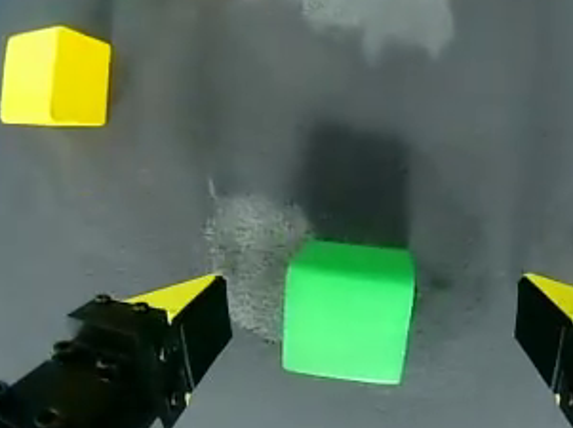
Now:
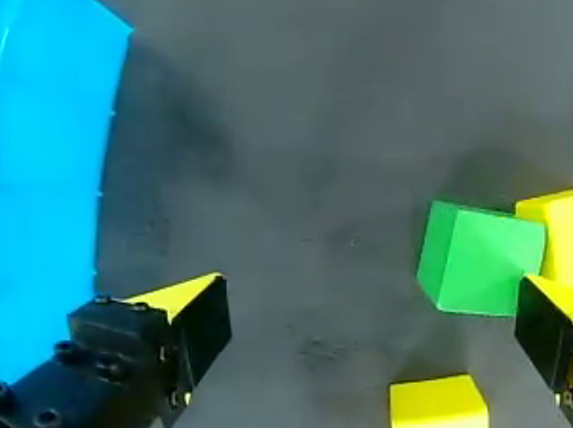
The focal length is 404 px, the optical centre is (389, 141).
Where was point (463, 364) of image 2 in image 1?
[104, 25]
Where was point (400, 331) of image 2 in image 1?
out of view
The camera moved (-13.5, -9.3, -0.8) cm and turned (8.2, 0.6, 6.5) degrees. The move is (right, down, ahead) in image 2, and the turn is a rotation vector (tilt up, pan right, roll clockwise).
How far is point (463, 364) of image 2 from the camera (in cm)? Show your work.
Match in image 1: (104, 25)
Lens distortion: too large to triangulate
Depth by eye ~ 12.6 cm
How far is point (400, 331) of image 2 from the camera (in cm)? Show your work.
Match in image 1: out of view, so can't triangulate
Depth by eye ~ 12.8 cm
